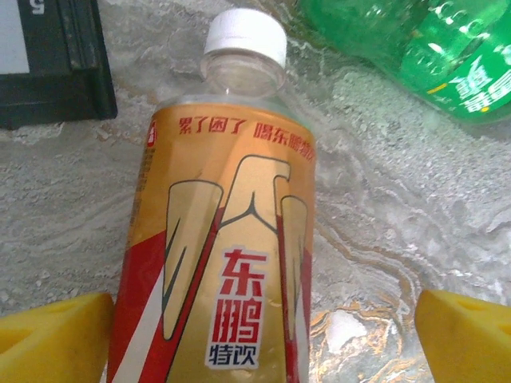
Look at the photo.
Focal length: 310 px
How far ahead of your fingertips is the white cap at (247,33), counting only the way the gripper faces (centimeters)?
Close to 4.4 cm.
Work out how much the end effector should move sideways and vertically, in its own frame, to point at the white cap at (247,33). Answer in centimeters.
Move 0.6 cm to the left and 7.4 cm up.
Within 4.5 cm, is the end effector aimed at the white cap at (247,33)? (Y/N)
N
